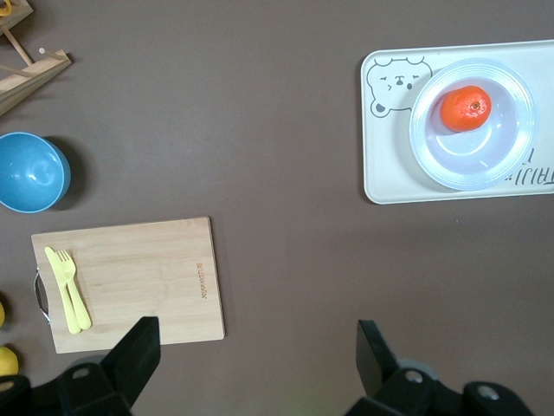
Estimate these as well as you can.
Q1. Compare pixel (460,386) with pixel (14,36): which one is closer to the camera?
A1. Pixel (14,36).

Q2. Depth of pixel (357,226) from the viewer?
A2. 62.6 cm.

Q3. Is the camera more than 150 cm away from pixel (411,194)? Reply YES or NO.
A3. NO.

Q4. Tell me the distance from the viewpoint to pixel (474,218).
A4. 62.4 cm.

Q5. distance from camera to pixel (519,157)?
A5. 59.0 cm.

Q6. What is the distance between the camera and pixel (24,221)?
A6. 62.2 cm.

